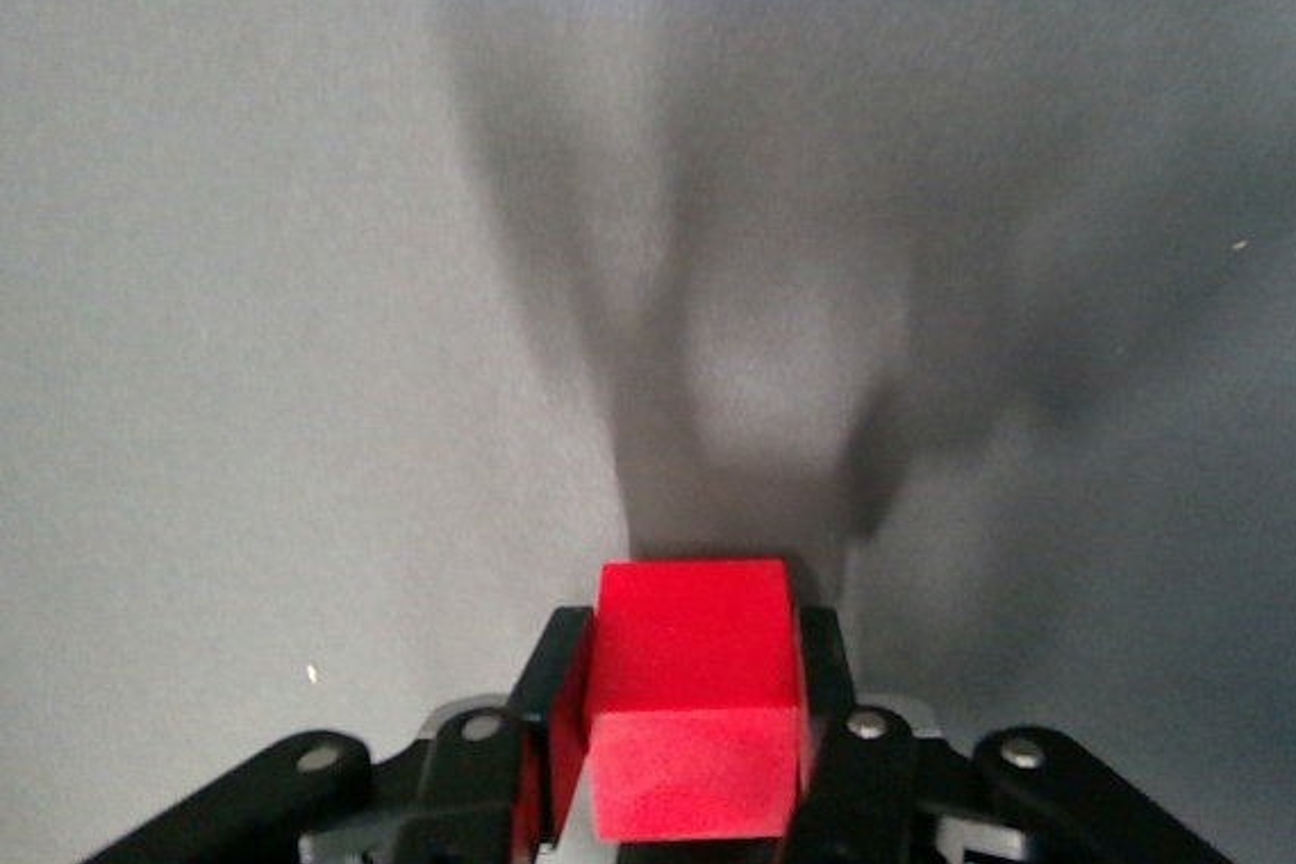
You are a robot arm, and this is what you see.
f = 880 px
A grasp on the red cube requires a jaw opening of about 0.03 metres.
